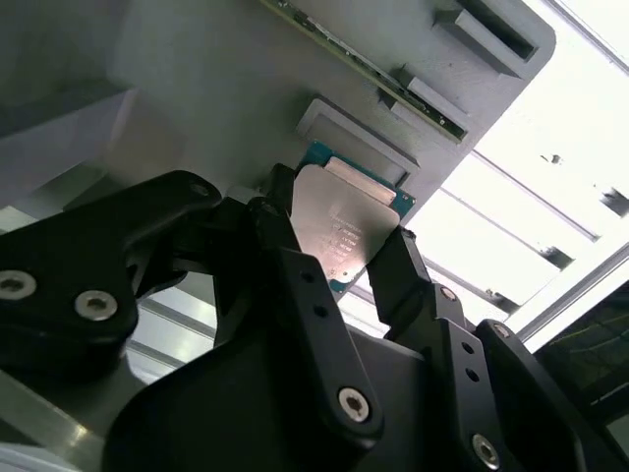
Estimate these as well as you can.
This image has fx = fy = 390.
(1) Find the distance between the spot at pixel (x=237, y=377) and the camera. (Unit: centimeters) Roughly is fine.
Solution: 7 centimeters.
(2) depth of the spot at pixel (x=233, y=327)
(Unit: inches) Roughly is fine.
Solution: 4 inches.
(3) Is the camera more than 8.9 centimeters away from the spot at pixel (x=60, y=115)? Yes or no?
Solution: Yes.
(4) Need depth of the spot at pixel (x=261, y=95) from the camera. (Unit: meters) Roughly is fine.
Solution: 0.17 meters.
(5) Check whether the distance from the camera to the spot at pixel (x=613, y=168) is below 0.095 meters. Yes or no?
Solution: No.
